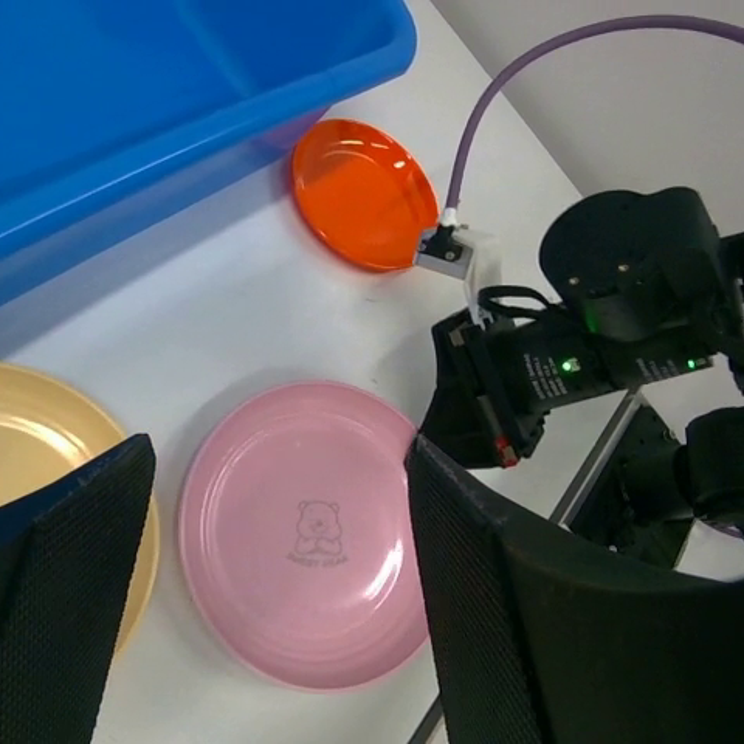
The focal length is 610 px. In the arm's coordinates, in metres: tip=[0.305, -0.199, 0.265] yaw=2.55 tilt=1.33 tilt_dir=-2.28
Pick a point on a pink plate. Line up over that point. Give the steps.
Pink plate: at (295, 523)
Spot straight below the gripper: (104, 561)
Offset right in the image ≈ 0.125 m
Offset up in the image ≈ 0.033 m
Image right, in the arm's axes = (cos(yaw), sin(yaw)) = (cos(2.55), sin(2.55)) = (-0.830, 0.558)
Image up, in the arm's axes = (-sin(yaw), cos(yaw)) = (-0.558, -0.830)
Move = offset right × image right + offset up × image up = 0.125 × (-0.830, 0.558) + 0.033 × (-0.558, -0.830) = (-0.122, 0.042) m
Target = tip + move = (0.305, -0.199) + (-0.122, 0.042) = (0.183, -0.157) m
Distance to move = √((-0.122)² + 0.042²) = 0.129 m
Lined up to begin with (within 0.02 m)? 0.129 ≥ 0.02, so no
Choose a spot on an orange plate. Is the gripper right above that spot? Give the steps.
Orange plate: at (365, 194)
Spot straight below the gripper: (104, 561)
Offset right in the image ≈ 0.184 m
Offset up in the image ≈ 0.329 m
Image right, in the arm's axes = (cos(yaw), sin(yaw)) = (cos(2.55), sin(2.55)) = (-0.830, 0.558)
Image up, in the arm's axes = (-sin(yaw), cos(yaw)) = (-0.558, -0.830)
Move = offset right × image right + offset up × image up = 0.184 × (-0.830, 0.558) + 0.329 × (-0.558, -0.830) = (-0.336, -0.170) m
Target = tip + move = (0.305, -0.199) + (-0.336, -0.170) = (-0.031, -0.369) m
Distance to move = √((-0.336)² + (-0.170)²) = 0.377 m
Lined up (within 0.02 m)? 0.377 ≥ 0.02, so no
